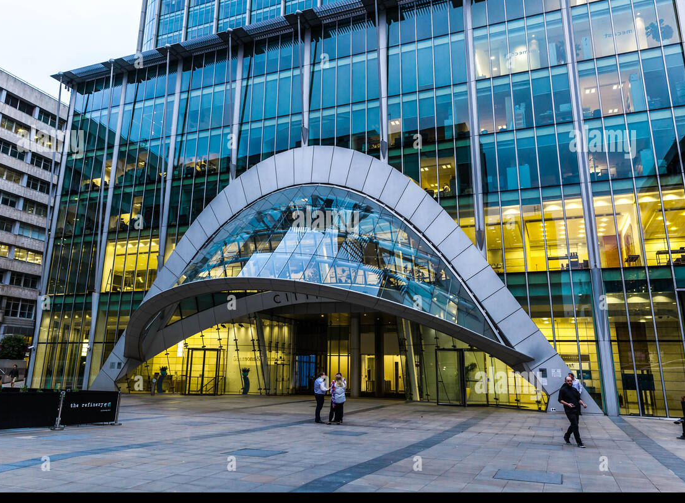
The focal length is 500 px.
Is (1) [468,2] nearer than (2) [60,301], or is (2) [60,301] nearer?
(1) [468,2]

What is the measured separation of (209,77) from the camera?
33.7 meters

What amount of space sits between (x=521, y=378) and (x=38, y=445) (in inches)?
806

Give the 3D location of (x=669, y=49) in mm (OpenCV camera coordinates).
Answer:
(15500, -9595, 24055)

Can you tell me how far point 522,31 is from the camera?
1049 inches

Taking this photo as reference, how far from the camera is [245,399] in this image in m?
28.2

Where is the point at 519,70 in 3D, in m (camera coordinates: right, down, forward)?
(9.20, -9.42, 26.18)

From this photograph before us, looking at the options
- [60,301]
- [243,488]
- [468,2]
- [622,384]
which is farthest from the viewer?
[60,301]

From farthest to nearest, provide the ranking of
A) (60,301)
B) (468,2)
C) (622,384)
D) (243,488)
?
(60,301) → (468,2) → (622,384) → (243,488)

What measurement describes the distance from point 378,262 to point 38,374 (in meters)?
25.6

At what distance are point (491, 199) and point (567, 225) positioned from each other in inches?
144

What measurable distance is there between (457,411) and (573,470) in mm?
14133

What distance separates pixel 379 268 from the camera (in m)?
22.1

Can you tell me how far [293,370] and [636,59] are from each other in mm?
27416

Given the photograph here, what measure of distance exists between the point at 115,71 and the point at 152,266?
15.9m

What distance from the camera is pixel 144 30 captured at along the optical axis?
185 ft

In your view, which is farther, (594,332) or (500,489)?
(594,332)

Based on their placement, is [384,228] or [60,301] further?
[60,301]

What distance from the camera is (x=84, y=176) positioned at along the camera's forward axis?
35738 millimetres

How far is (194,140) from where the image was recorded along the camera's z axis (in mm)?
32678

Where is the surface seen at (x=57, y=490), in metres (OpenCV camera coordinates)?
(-3.62, 3.05, 6.18)

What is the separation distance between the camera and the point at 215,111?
32.6 metres
